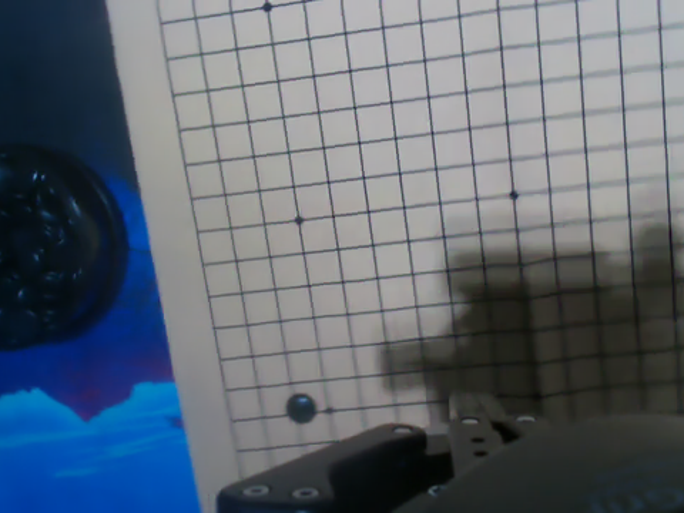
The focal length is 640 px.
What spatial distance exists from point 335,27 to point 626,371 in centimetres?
29.1

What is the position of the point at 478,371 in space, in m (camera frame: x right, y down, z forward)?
(0.092, 0.077, 0.431)

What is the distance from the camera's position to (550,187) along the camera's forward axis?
0.404 meters

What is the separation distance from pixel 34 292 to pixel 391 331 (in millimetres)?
230

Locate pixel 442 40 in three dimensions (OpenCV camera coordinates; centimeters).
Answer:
(6.2, -13.4, 39.8)

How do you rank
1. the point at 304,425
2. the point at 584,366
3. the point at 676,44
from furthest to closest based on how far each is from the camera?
1. the point at 304,425
2. the point at 584,366
3. the point at 676,44

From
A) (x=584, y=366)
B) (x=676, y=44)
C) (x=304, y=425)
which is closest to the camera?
(x=676, y=44)

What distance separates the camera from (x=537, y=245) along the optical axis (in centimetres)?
41.1

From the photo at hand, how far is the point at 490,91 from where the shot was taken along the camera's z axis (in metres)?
0.399

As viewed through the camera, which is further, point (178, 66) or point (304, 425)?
point (304, 425)

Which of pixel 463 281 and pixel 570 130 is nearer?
pixel 570 130

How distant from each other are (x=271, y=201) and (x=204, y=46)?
4.24 inches

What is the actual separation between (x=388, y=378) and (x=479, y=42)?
22.7cm

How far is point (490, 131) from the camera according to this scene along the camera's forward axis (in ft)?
1.323

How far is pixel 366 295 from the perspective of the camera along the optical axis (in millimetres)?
433

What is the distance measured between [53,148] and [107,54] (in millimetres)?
74

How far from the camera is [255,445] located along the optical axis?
1.516ft

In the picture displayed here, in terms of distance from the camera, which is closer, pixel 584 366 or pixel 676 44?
pixel 676 44

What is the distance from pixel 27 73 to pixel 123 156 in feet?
0.273

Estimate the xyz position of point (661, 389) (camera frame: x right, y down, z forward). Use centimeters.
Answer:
(21.0, 8.8, 41.7)

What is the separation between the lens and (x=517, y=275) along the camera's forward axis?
0.417 m

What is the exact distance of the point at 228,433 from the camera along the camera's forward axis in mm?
463

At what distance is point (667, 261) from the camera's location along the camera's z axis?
40.2cm
